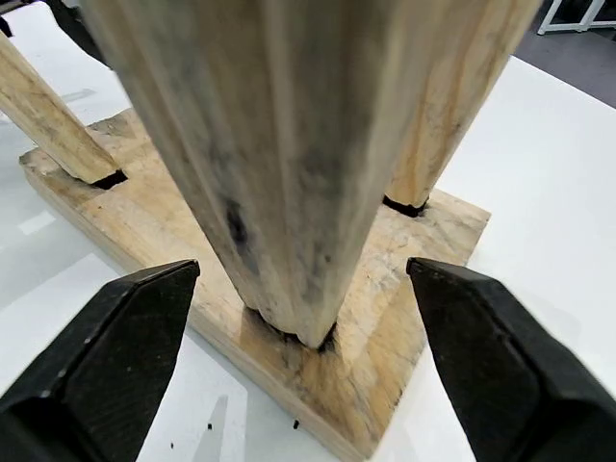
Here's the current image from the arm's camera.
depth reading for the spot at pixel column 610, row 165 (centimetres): 22.3
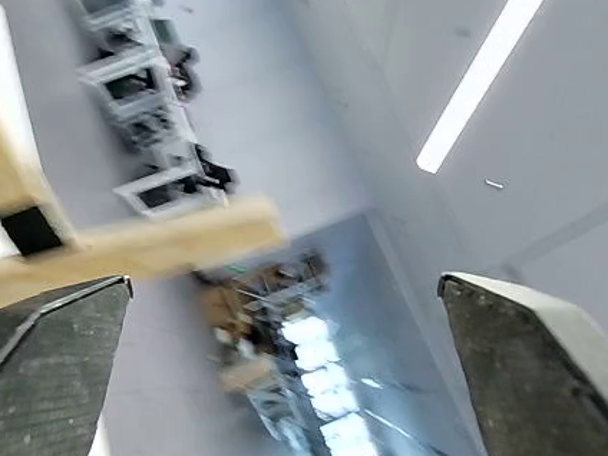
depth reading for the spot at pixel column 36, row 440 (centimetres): 6.3
